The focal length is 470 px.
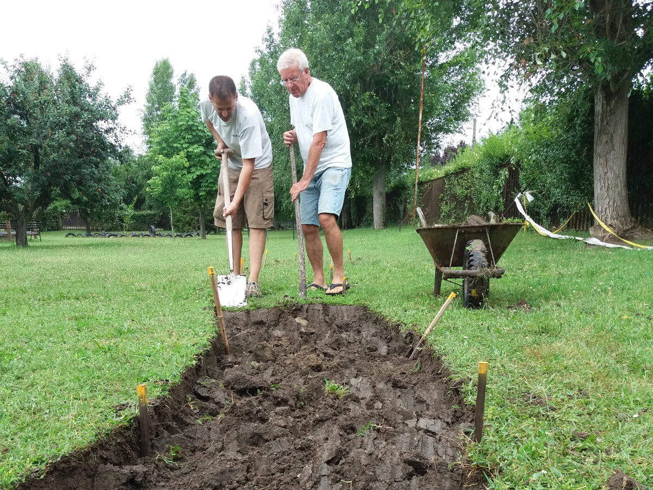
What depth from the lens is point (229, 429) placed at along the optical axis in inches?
89.1

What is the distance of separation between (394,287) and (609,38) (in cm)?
559

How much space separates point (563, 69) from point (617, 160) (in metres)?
1.99

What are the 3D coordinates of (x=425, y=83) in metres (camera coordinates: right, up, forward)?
(3.51, 5.73, 16.67)

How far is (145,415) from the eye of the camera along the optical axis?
81.2 inches

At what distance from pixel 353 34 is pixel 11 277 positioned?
13.5 meters

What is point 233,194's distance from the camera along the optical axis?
5141 mm

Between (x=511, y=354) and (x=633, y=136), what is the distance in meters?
8.88

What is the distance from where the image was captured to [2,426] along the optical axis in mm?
1926

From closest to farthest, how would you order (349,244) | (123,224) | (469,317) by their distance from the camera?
1. (469,317)
2. (349,244)
3. (123,224)

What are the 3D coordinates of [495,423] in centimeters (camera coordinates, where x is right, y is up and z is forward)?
(72, -76, 200)

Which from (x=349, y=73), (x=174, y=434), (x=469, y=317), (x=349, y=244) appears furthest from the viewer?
(x=349, y=73)

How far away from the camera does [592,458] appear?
67.9 inches

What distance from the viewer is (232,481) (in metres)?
1.86

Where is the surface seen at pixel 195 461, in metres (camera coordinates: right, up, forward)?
(-0.56, -0.93, 2.02)

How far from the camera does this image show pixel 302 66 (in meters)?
4.39

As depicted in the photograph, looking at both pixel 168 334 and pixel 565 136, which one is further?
pixel 565 136

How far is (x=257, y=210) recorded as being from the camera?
4.89 m

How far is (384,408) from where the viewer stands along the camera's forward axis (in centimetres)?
241

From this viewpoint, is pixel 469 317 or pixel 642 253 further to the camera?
pixel 642 253

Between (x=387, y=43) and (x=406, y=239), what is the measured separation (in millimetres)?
7188

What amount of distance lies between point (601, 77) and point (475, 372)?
22.4 ft

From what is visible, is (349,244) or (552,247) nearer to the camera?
(552,247)
